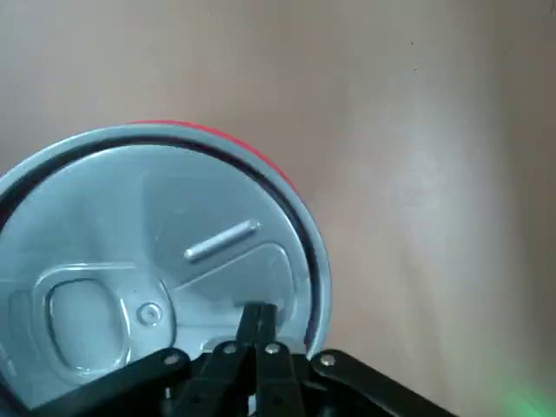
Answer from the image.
Operator: Please compare the spot at pixel (502,155) and the closed lid located at (147,269) and say which is nearer to the camera.
Robot: The closed lid located at (147,269).
Operator: What's the distance to the spot at pixel (345,294) from the camera position? No need to be exact.
Robot: 15 inches.
Operator: Depth estimate for the spot at pixel (532,122), please. No need to be exact.
Robot: 16 inches.
Operator: Tell me the distance from the viewpoint to the spot at pixel (121,137). No need to be exact.
Robot: 6 inches.
